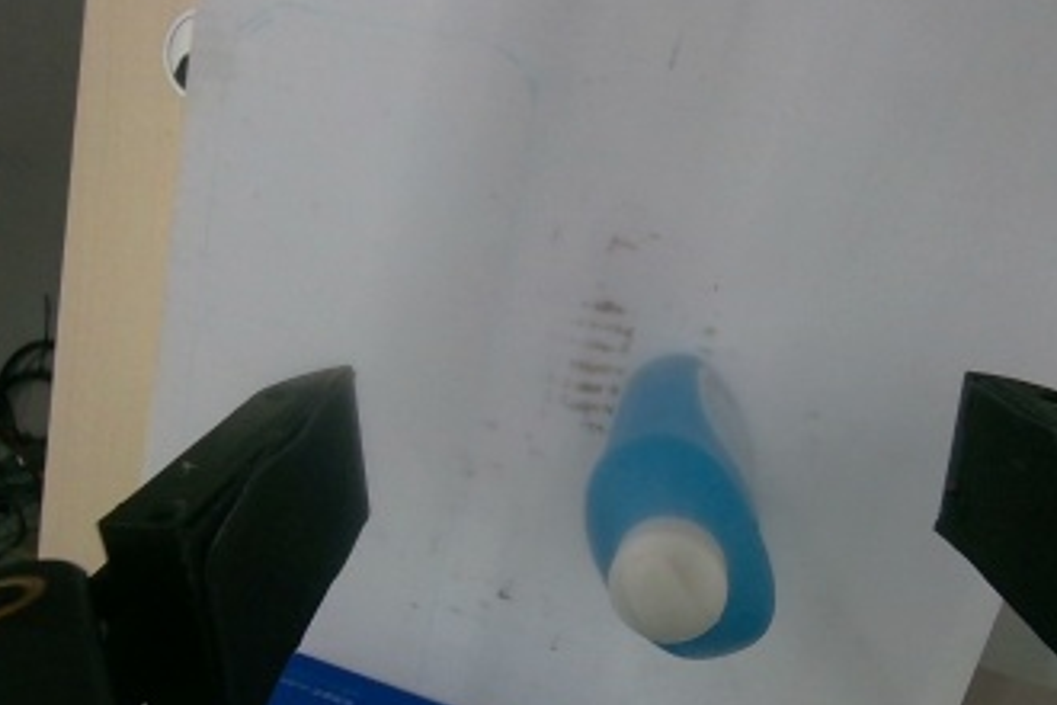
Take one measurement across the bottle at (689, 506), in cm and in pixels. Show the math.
True size: about 5.1 cm
Endpoints: (589, 527), (749, 495)
Size in pixels = sqrt((749 - 589)^2 + (527 - 495)^2) = 163 px
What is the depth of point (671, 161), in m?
0.35
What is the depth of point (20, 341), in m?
1.28
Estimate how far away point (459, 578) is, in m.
0.41
